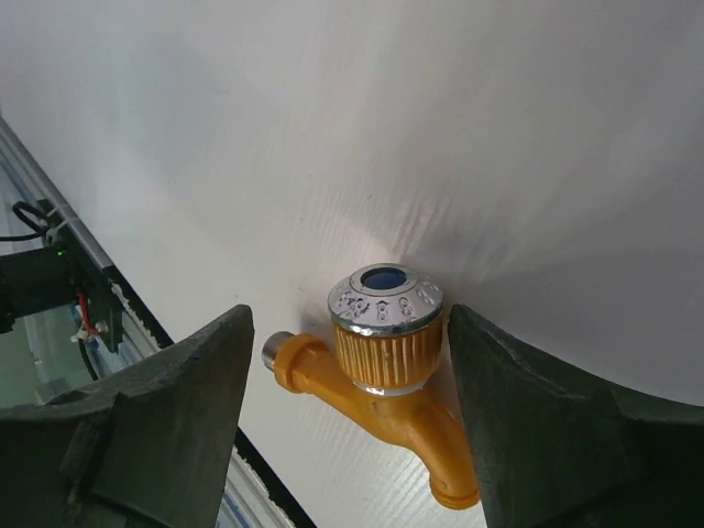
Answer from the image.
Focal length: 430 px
Operator: How distant is the faucet at column 387, row 307 from the gripper fingertips (mm)?
Robot: 19 millimeters
Operator: Looking down from my wrist, is the spout at column 409, row 420 off to my left?
Robot: nope
